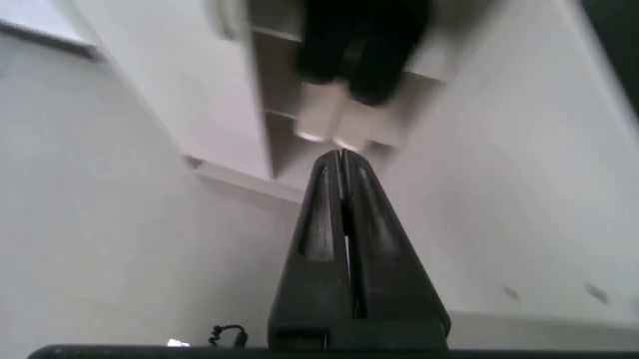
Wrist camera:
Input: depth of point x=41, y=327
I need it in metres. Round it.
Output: About 0.69 m.
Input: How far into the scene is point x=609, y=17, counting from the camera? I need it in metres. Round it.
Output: About 0.22 m.
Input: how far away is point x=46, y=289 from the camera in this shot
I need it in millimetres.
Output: About 711 mm.
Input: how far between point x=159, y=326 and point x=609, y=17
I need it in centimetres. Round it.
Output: About 83 cm.
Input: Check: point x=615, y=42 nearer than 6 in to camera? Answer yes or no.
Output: No.
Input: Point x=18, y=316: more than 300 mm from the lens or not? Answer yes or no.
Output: Yes.
